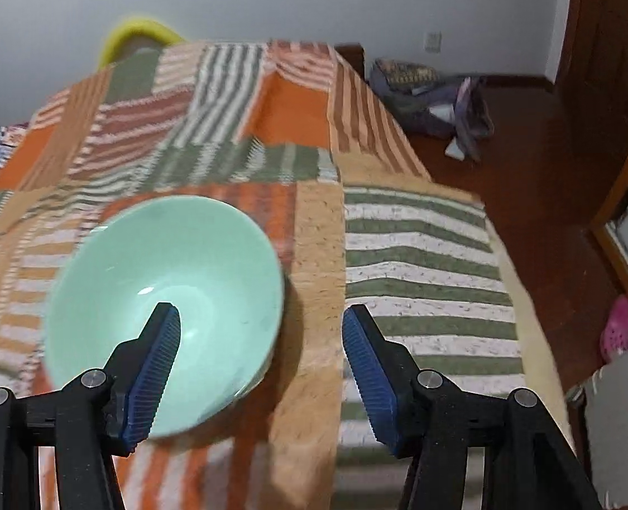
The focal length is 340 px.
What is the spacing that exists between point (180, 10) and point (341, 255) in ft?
4.26

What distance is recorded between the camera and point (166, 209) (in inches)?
8.09

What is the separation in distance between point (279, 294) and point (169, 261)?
9.6 cm

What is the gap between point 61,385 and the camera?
13.8cm

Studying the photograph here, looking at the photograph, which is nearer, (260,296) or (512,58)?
(260,296)

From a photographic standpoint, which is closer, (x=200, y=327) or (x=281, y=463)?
(x=281, y=463)

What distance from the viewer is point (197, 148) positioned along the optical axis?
358mm

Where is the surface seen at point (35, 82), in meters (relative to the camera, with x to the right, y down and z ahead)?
(-1.191, -0.749, 0.996)

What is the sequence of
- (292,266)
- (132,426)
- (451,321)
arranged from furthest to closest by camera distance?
1. (292,266)
2. (451,321)
3. (132,426)

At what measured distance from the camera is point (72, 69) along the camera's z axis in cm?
102.7

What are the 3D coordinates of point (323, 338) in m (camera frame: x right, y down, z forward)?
(0.006, 0.048, 0.194)

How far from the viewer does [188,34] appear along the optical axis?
1083 mm

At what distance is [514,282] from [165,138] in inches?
16.43

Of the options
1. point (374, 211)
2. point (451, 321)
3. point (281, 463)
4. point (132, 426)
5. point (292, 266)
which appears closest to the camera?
point (132, 426)

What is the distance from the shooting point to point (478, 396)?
0.08 m

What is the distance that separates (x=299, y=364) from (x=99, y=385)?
0.13 meters

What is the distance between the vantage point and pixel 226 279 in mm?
206

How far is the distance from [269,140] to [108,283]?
0.786 ft

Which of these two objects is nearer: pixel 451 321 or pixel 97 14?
pixel 451 321

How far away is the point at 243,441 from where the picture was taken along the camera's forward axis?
16.0 centimetres

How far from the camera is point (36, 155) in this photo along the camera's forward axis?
0.47 meters

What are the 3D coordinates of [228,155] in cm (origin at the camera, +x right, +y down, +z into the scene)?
(-8.9, -10.4, 34.3)

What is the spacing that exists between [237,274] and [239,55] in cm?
46.2
